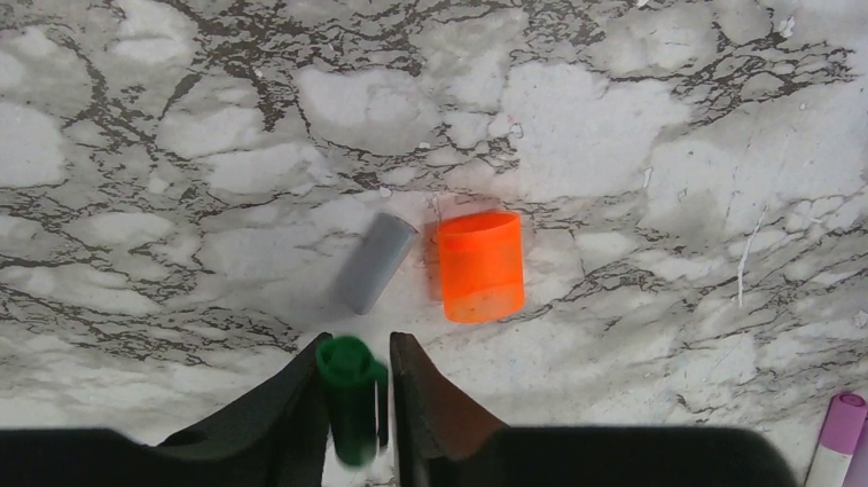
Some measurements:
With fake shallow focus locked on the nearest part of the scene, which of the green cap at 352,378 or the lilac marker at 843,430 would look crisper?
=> the green cap
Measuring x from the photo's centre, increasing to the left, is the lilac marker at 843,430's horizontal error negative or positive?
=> negative
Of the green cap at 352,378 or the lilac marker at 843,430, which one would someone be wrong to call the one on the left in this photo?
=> the lilac marker
